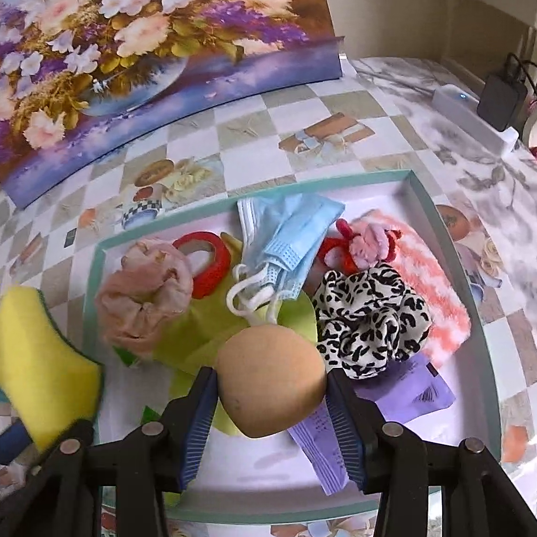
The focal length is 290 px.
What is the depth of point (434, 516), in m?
0.133
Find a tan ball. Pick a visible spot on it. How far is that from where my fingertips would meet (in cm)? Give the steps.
Where the fingertips would meet: at (269, 377), depth ≈ 12.9 cm
Tan ball: at (271, 370), depth ≈ 11.3 cm
Forward = object depth − fingertip depth = 11.3 − 12.9 = -1.6 cm
Right of the fingertips ≈ 0.0 cm
Down from the fingertips ≈ -0.7 cm
Total distance = √(forward² + right² + down²) = √((-1.6)² + 0.0² + (-0.7)²) = 1.7 cm
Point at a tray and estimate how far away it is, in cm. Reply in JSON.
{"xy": [247, 480], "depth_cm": 17.0}
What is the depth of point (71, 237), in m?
0.294
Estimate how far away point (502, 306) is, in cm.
17.3
